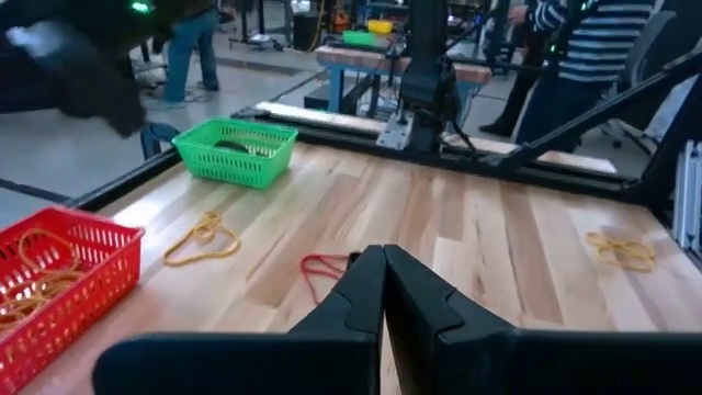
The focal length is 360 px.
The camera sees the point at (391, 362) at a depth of 0.291 m.
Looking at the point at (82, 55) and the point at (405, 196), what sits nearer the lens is the point at (82, 55).
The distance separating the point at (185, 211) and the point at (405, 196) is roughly 0.300 m.
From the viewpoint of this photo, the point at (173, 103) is 3.394 m away.
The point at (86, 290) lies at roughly 0.278 m from the camera.
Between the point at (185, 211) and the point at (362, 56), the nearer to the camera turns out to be the point at (185, 211).
